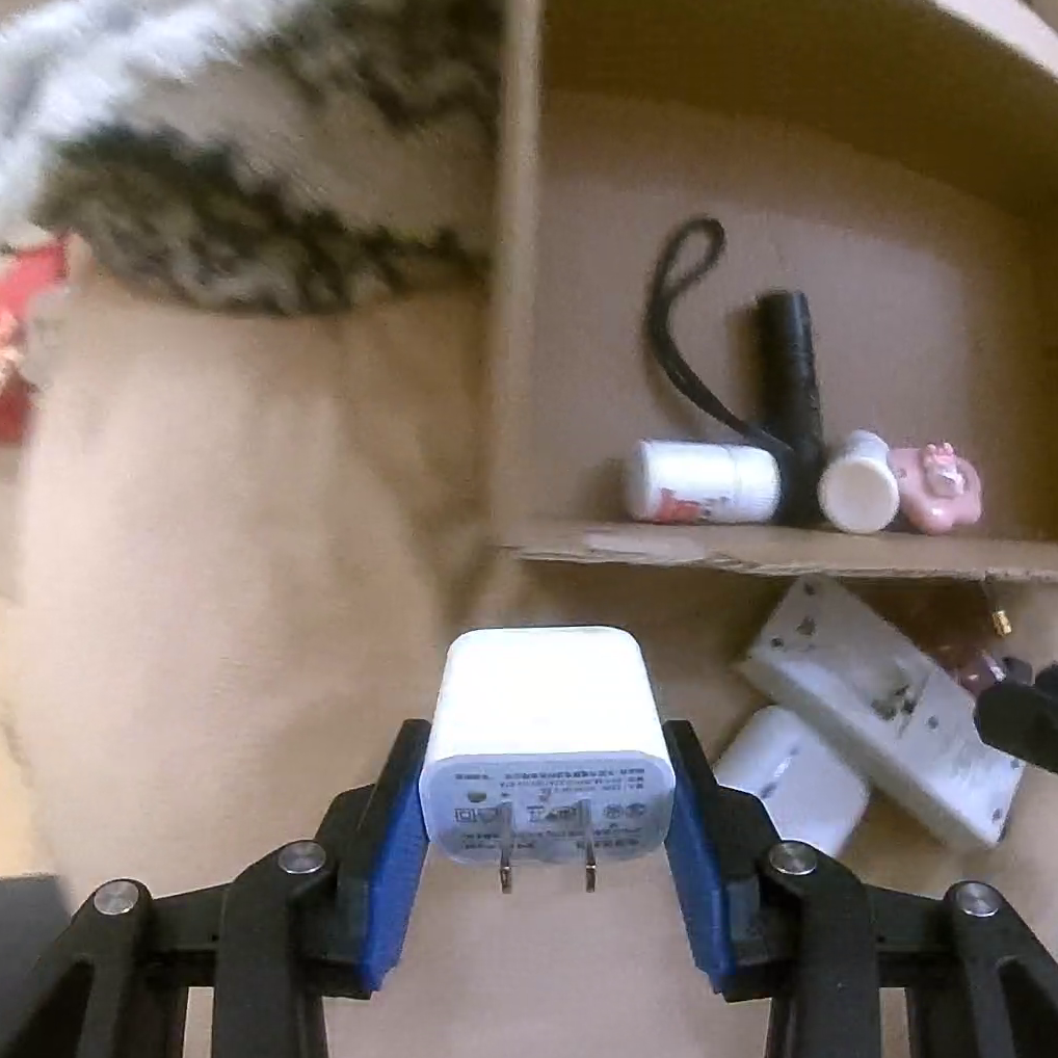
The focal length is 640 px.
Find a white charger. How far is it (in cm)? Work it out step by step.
Pixel: (550, 763)
Edges: (425, 760), (667, 757)
Size in the image = √((667 − 425)² + (760 − 757)²) = 242 px
Actual size ≈ 3.9 cm
Distance from the camera = focal length × actual size / size in the image = 640 × 3.9 / 242 = 10.3 cm
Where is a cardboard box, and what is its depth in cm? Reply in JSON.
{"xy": [722, 41], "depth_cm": 16.0}
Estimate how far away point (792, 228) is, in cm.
21.9
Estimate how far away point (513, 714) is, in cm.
10.6
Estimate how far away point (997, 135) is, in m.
0.171
